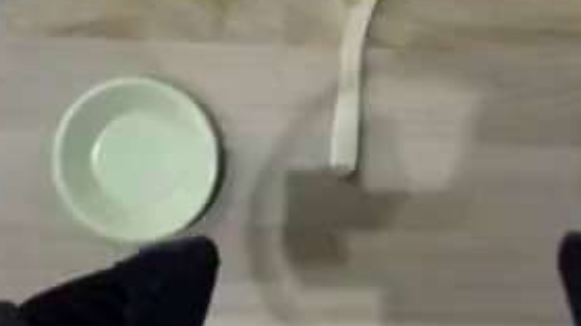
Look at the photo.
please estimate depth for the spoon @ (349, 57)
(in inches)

14.6 in

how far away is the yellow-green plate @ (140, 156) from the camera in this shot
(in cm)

37.3 cm

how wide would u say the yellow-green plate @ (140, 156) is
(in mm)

81 mm

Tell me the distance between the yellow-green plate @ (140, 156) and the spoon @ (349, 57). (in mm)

114 mm

